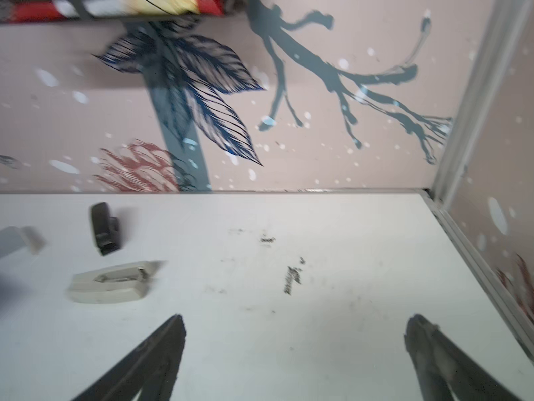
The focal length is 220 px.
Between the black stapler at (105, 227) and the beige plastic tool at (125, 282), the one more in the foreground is the beige plastic tool.
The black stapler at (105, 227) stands five centimetres high.
